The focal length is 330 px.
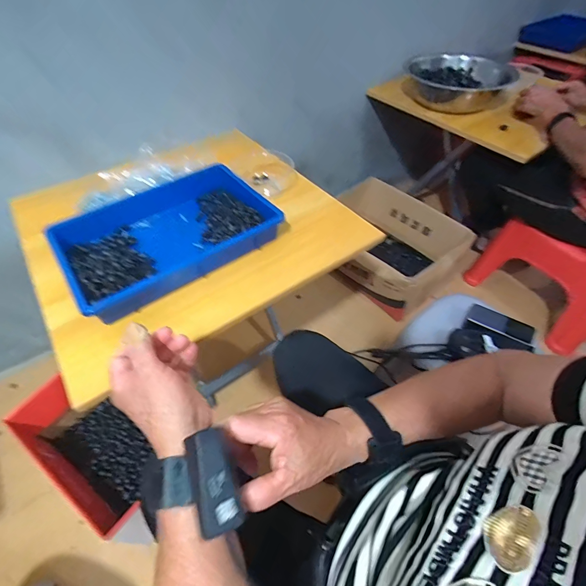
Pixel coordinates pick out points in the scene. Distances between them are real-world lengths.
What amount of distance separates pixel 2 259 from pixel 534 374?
107.2 cm

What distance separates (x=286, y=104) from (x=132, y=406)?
151.0 cm

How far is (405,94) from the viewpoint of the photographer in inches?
42.98

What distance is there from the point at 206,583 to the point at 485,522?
0.192 metres

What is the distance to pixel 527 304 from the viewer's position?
1.161m

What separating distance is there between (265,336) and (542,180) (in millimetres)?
945

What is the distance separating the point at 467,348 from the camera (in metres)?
0.681

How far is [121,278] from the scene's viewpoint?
0.544 meters

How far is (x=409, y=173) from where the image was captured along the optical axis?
1609mm

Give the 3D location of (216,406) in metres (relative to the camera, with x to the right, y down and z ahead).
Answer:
(-0.220, 0.324, 0.948)

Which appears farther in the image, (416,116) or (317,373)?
(416,116)

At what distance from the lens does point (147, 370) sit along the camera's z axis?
29.8cm

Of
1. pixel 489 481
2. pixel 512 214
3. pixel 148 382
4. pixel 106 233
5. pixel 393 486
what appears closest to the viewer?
pixel 489 481

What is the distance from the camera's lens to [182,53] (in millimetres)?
911

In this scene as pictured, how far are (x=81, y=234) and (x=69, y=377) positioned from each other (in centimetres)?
29.6

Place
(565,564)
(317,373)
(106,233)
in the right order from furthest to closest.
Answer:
1. (106,233)
2. (317,373)
3. (565,564)

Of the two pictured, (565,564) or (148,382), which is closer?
(565,564)

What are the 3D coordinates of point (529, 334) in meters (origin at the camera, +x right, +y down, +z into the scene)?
(0.496, 0.086, 0.694)

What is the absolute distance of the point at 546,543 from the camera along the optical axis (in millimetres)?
177

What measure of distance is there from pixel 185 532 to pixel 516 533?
0.222 metres

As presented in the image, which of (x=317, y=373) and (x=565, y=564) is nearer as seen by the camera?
(x=565, y=564)

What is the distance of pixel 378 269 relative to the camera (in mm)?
1049

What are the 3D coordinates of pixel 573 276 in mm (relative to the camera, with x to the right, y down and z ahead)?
(805, -46, 952)
